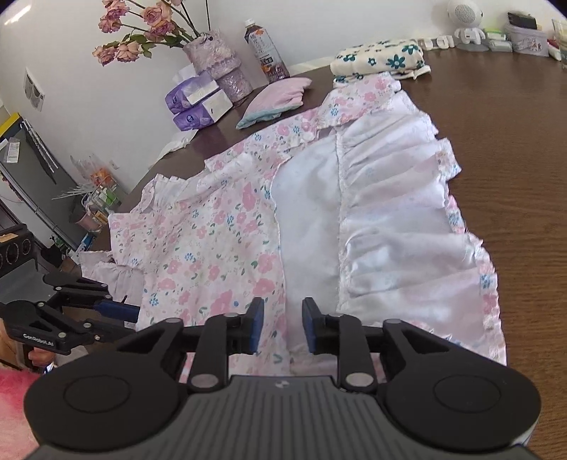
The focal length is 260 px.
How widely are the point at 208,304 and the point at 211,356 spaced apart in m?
0.16

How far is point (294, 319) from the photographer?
0.557ft

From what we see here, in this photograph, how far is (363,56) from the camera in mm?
361

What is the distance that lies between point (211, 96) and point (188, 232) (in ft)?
1.57

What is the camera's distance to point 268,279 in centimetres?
20.6

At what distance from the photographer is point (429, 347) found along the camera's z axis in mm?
69

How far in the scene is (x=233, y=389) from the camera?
53 millimetres

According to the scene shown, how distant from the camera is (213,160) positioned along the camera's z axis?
1.330 ft

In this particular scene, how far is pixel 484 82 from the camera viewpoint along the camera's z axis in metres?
0.26

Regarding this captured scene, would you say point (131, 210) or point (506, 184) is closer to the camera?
point (506, 184)

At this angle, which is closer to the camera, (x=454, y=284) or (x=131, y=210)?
(x=454, y=284)

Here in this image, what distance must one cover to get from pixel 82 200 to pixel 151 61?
1.60 meters

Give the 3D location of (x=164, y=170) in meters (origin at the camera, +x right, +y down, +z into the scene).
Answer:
(-0.285, -0.167, 0.576)

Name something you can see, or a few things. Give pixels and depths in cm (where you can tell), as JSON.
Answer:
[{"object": "bottle", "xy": [266, 50], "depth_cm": 57.1}, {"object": "table", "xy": [514, 149]}, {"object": "folded pink cloth", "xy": [280, 97], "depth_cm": 43.4}, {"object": "dress", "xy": [220, 226], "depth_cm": 28.8}]

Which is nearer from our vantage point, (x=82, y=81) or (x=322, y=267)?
(x=322, y=267)

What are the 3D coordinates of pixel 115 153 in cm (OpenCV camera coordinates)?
(-109.6, -56.2, 140.9)

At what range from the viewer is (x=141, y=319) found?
229mm

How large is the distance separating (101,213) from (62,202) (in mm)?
985
